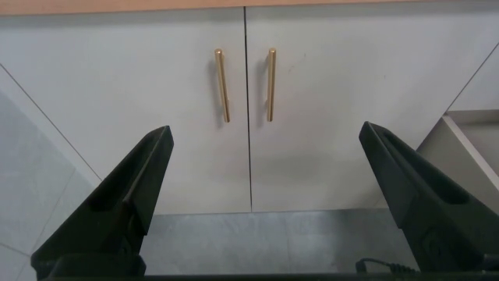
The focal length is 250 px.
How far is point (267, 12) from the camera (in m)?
0.338
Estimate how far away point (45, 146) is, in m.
0.518
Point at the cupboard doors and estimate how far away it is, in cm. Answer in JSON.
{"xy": [156, 101], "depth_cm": 45.0}
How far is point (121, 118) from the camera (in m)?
0.478
